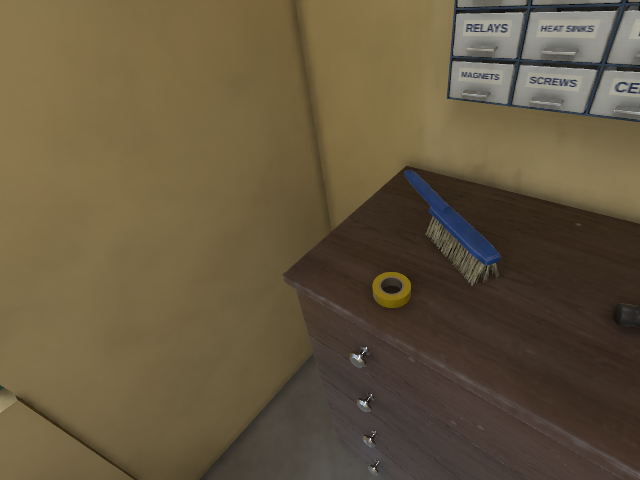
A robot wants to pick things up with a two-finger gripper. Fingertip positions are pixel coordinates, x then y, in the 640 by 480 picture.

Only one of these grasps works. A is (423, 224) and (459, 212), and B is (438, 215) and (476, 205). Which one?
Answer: A

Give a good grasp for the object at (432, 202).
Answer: [[427, 231], [465, 217]]

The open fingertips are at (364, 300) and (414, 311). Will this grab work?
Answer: No

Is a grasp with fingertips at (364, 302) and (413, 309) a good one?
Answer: No

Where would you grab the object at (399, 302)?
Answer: [[366, 291], [417, 291]]

